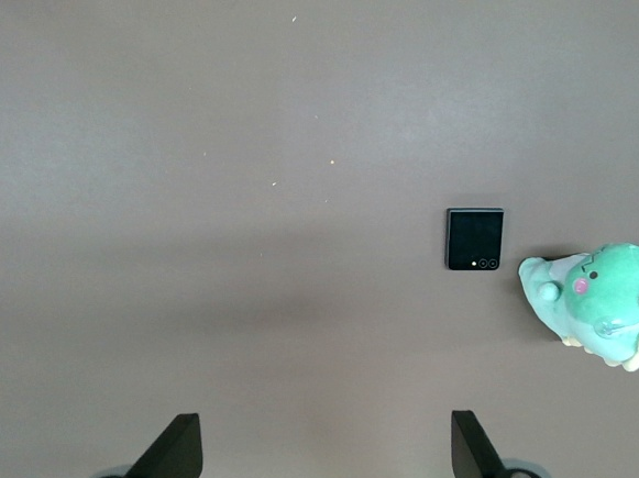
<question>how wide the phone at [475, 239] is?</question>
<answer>74mm</answer>
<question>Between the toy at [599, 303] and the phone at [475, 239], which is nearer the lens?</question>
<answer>the toy</answer>
